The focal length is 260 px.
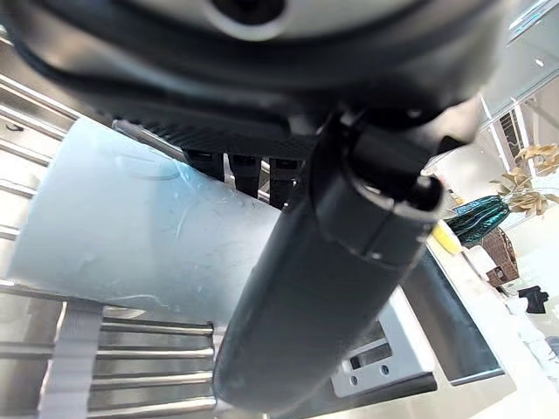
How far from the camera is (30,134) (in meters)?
0.172

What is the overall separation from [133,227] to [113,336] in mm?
73

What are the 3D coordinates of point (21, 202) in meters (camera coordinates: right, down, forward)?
(-0.155, -0.010, 0.151)

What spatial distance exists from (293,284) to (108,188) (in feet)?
0.269

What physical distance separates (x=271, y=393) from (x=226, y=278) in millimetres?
47

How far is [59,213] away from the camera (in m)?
0.092

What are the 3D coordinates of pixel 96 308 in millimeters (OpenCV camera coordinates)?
(-94, 43, 127)

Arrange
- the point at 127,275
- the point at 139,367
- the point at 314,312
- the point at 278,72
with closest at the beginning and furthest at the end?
the point at 278,72 < the point at 314,312 < the point at 127,275 < the point at 139,367

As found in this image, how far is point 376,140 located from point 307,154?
0.113 ft

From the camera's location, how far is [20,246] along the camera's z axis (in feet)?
0.290

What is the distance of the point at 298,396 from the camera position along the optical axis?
96 mm

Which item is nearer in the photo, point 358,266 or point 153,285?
point 358,266

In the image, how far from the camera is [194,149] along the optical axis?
9.7 centimetres

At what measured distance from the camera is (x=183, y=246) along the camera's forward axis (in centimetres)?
10.8

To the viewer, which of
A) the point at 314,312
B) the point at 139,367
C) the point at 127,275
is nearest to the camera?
the point at 314,312

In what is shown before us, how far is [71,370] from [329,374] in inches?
4.86

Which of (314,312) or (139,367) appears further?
(139,367)

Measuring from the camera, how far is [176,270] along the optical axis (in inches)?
4.24

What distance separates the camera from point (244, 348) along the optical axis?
89 mm

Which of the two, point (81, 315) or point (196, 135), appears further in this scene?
point (81, 315)

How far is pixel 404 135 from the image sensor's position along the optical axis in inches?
1.96

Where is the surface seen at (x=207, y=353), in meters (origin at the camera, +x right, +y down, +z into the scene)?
(-0.051, 0.081, 0.161)

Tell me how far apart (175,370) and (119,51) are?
16.1cm
